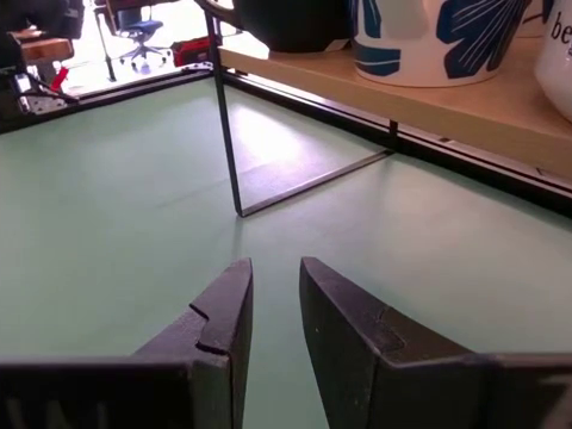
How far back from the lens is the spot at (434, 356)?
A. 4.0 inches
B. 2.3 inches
B

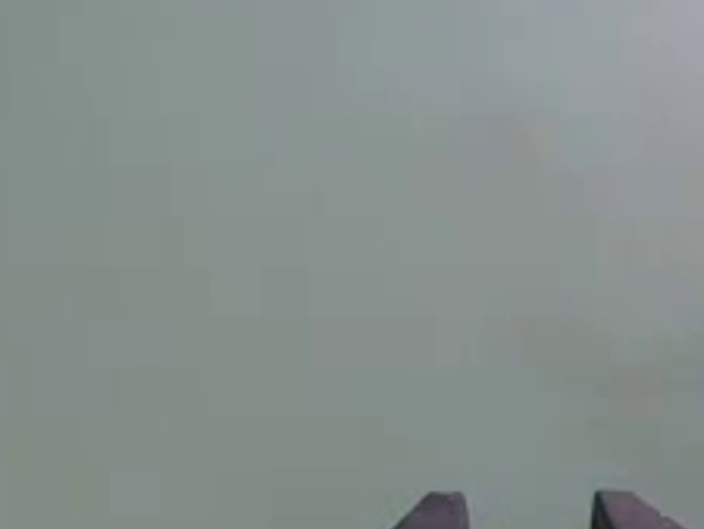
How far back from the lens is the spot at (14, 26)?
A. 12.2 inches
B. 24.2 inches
A

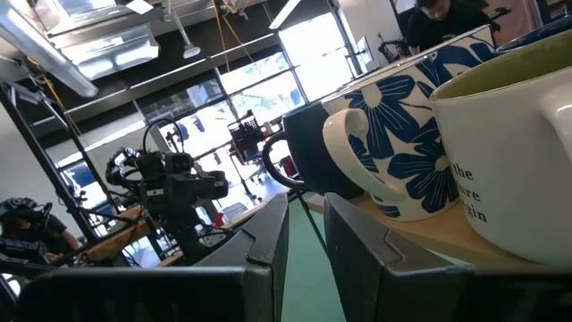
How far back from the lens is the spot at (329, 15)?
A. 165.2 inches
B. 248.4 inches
A

